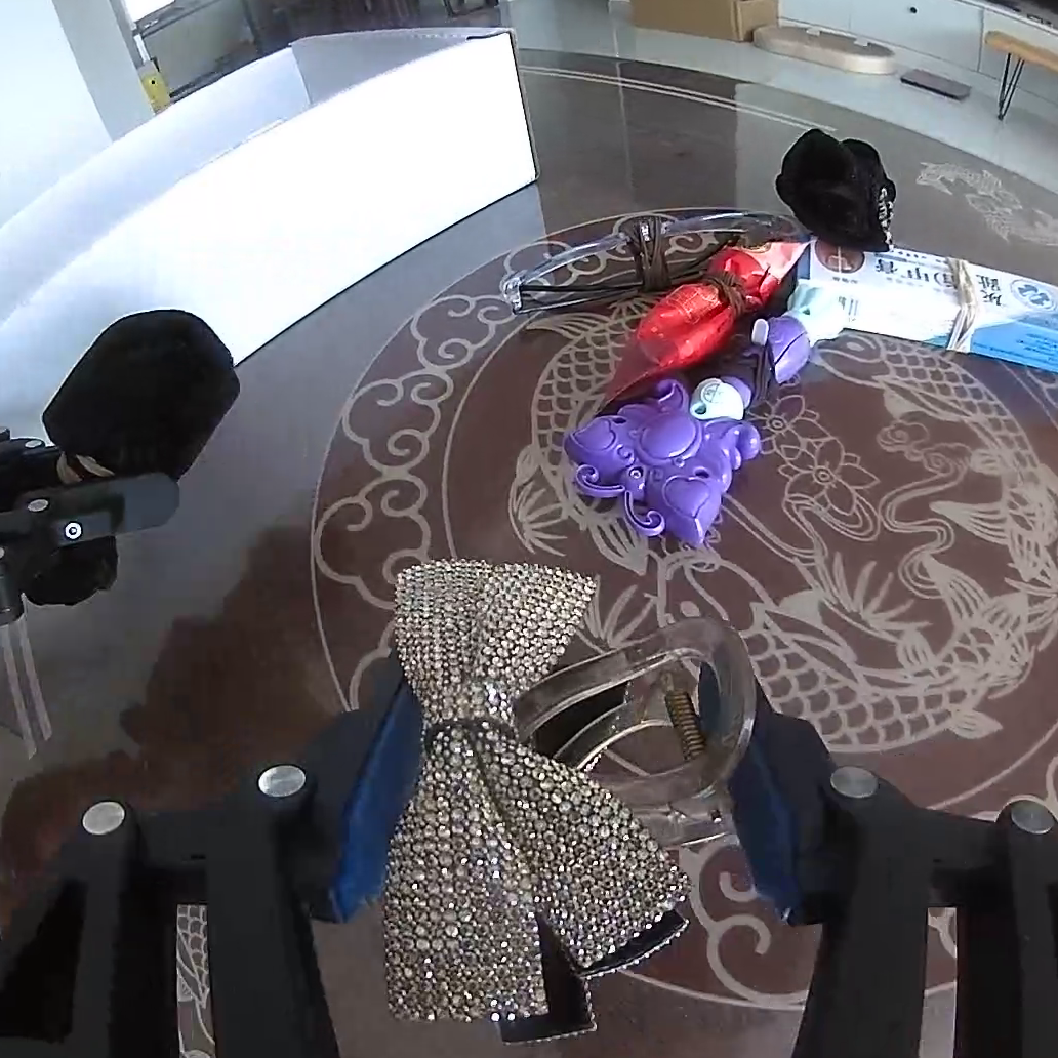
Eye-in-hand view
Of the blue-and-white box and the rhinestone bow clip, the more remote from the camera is the blue-and-white box.
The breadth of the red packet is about 3 cm.
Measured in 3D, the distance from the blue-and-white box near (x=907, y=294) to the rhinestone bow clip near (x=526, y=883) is 24 cm.
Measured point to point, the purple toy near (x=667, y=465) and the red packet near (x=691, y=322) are 6 cm apart.
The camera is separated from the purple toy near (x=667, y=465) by 19 cm.
